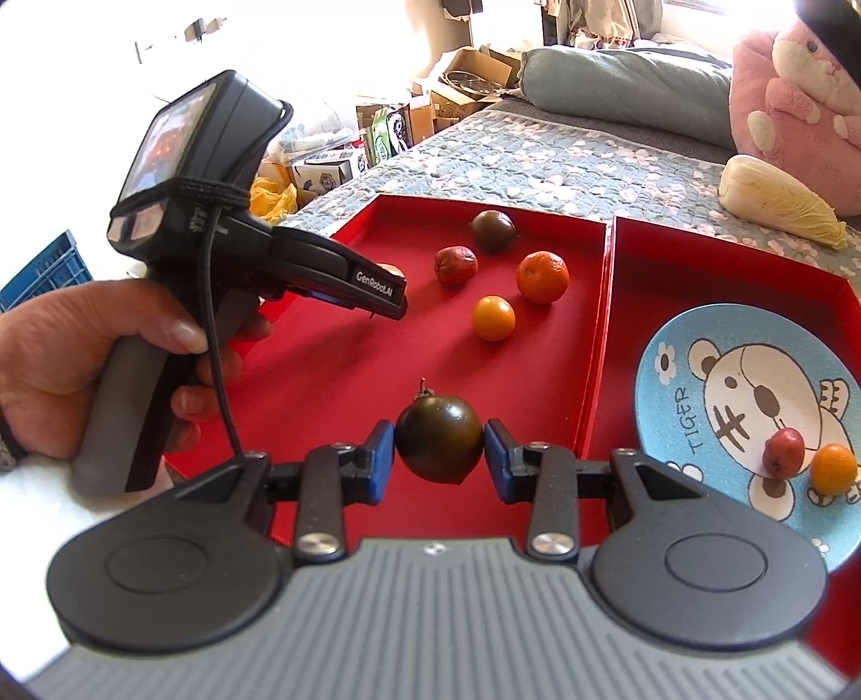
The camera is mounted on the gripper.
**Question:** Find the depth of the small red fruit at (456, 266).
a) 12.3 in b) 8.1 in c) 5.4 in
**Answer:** a

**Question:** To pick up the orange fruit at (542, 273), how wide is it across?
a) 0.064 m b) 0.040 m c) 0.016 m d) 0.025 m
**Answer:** b

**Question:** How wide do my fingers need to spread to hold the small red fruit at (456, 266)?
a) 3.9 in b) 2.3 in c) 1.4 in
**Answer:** c

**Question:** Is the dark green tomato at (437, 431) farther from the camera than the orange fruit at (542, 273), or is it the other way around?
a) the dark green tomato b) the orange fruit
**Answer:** b

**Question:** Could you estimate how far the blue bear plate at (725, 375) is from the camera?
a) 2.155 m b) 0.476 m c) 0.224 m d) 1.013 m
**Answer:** c

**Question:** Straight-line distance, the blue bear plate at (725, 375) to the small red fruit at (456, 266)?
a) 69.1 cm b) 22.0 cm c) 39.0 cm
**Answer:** b

